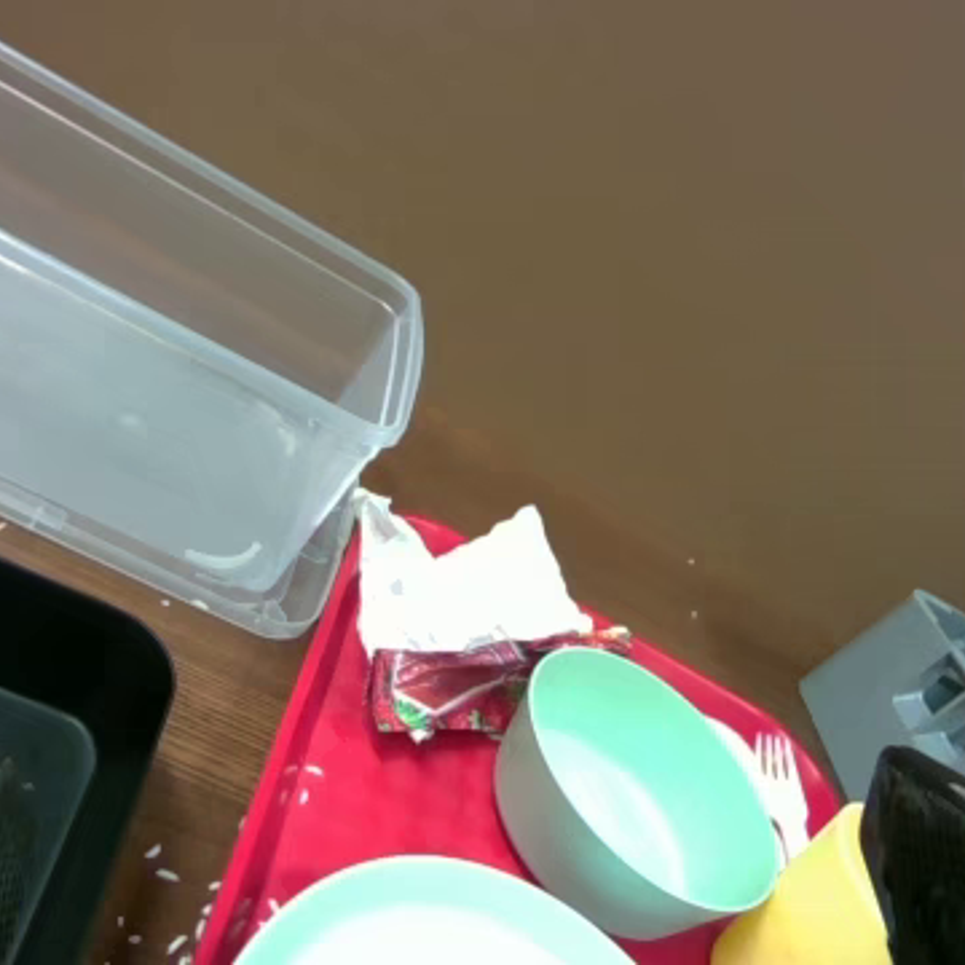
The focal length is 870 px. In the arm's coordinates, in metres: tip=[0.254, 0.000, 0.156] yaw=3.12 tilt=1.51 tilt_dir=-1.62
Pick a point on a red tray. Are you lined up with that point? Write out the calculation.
Red tray: at (368, 794)
Where the gripper would land, going straight down: below the picture
Error right in the picture: about 0.071 m
Error up in the picture: about 0.156 m
Picture right, in the arm's axes = (cos(yaw), sin(yaw)) = (cos(3.12), sin(3.12)) = (-1.000, 0.022)
Picture up, in the arm's axes = (-sin(yaw), cos(yaw)) = (-0.022, -1.000)
Move = error right * picture right + error up * picture up = 0.071 * (-1.000, 0.022) + 0.156 * (-0.022, -1.000) = (-0.074, -0.154) m
Goal = tip + move = (0.254, 0.000) + (-0.074, -0.154) = (0.180, -0.154) m
Distance to move = sqrt((-0.074)^2 + (-0.154)^2) = 0.171 m
Lined up (within 0.02 m)? 0.171 >= 0.02, so no
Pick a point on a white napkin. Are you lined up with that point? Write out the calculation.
White napkin: at (467, 599)
Where the gripper would land, going straight down: below the picture
Error right in the picture: about 0.095 m
Error up in the picture: about 0.254 m
Picture right, in the arm's axes = (cos(yaw), sin(yaw)) = (cos(3.12), sin(3.12)) = (-1.000, 0.022)
Picture up, in the arm's axes = (-sin(yaw), cos(yaw)) = (-0.022, -1.000)
Move = error right * picture right + error up * picture up = 0.095 * (-1.000, 0.022) + 0.254 * (-0.022, -1.000) = (-0.101, -0.252) m
Goal = tip + move = (0.254, 0.000) + (-0.101, -0.252) = (0.153, -0.252) m
Distance to move = sqrt((-0.101)^2 + (-0.252)^2) = 0.271 m
Lined up (within 0.02 m)? 0.271 >= 0.02, so no
